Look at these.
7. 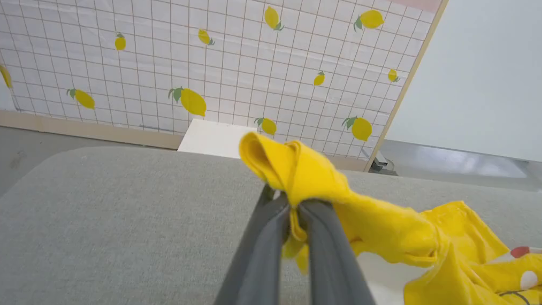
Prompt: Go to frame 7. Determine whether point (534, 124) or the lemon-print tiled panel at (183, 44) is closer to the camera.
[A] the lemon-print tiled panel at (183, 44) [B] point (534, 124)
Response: A

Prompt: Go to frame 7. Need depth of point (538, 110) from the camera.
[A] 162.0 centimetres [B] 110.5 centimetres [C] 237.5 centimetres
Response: B

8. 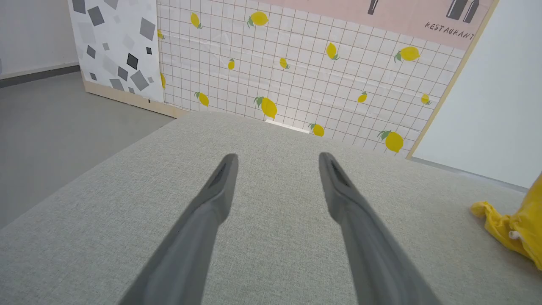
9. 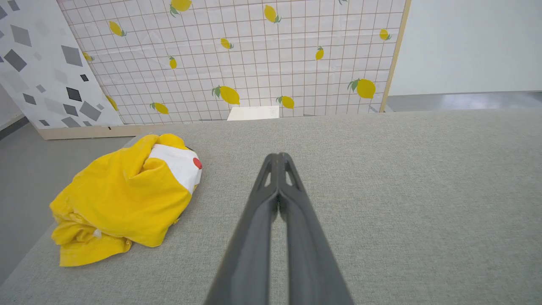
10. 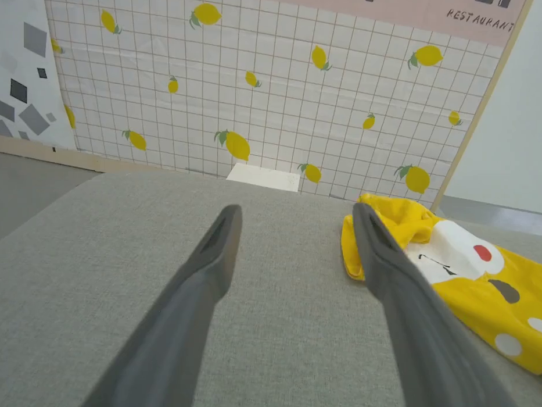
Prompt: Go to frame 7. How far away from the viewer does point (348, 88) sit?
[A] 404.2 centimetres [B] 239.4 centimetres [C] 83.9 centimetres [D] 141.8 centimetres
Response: C

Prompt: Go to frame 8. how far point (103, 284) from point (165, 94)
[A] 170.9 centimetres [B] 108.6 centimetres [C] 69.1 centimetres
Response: B

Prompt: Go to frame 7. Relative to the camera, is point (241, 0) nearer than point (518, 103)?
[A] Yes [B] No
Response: A

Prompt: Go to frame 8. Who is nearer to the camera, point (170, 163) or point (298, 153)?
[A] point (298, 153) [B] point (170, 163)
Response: B

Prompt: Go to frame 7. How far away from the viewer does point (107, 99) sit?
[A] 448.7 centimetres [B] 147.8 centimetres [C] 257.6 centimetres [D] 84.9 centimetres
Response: D

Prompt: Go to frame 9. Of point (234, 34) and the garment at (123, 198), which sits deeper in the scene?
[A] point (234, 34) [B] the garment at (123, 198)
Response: A

